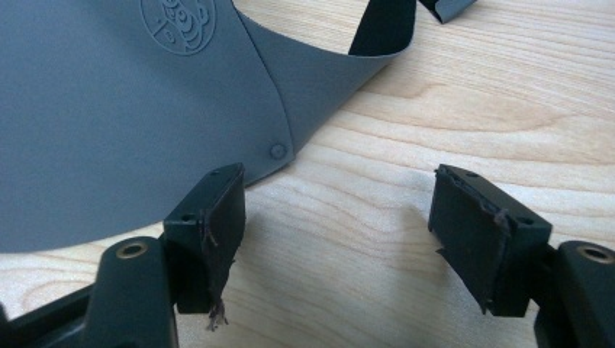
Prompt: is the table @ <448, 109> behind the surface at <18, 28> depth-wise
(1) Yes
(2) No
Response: (1)

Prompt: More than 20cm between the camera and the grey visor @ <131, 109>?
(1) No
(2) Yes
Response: (1)

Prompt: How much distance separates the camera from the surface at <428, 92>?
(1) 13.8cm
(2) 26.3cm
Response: (1)

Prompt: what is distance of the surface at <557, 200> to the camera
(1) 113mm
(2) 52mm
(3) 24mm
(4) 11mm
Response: (1)

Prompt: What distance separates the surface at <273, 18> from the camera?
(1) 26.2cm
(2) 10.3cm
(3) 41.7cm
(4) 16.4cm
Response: (4)

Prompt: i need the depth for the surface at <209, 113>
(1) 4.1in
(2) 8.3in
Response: (1)

